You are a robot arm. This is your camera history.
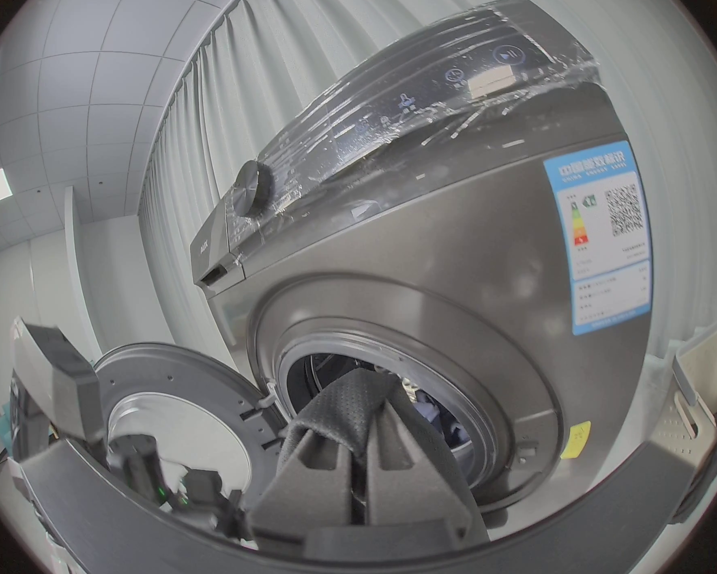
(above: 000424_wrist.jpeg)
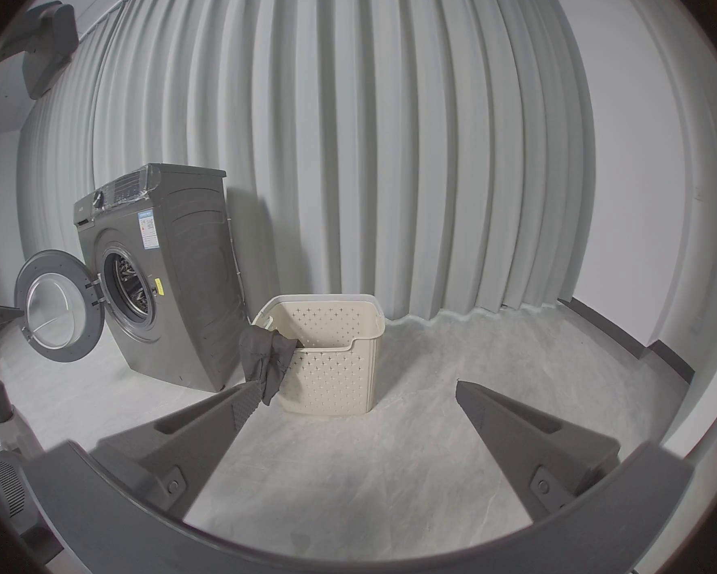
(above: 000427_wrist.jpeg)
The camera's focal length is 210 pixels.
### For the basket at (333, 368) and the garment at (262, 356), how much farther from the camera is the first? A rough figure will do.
Relative to the camera, the basket at (333, 368) is deeper than the garment at (262, 356) by 77 millimeters.

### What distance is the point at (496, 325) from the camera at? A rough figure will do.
The estimated depth of the point at (496, 325) from the camera is 1122 millimeters.

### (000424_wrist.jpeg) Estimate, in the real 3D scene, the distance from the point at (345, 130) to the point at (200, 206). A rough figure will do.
The distance separating the point at (345, 130) and the point at (200, 206) is roughly 1594 millimeters.

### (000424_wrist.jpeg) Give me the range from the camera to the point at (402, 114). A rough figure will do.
The distance between the camera and the point at (402, 114) comes out to 104 millimeters.

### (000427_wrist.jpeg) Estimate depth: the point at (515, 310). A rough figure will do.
From the lens, the point at (515, 310) is about 1265 millimeters away.

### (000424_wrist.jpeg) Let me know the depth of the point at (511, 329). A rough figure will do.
In camera coordinates, the point at (511, 329) has a depth of 122 millimeters.

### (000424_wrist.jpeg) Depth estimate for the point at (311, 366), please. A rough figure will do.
The depth at the point at (311, 366) is 373 millimeters.

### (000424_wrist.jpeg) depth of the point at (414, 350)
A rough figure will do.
The depth at the point at (414, 350) is 176 millimeters.

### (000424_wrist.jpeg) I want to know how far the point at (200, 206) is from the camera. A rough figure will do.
From the lens, the point at (200, 206) is about 1195 millimeters away.

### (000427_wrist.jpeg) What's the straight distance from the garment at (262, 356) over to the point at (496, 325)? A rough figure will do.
Straight-line distance, the garment at (262, 356) to the point at (496, 325): 1241 millimeters.

